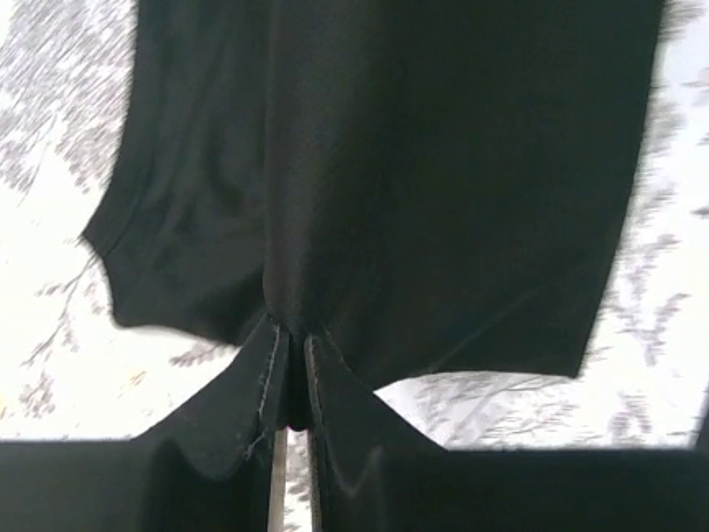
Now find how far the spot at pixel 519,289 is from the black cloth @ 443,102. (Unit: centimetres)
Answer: 8.3 cm
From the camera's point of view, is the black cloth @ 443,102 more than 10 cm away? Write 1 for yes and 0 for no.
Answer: 1
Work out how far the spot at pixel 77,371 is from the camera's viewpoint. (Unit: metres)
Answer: 0.274 m
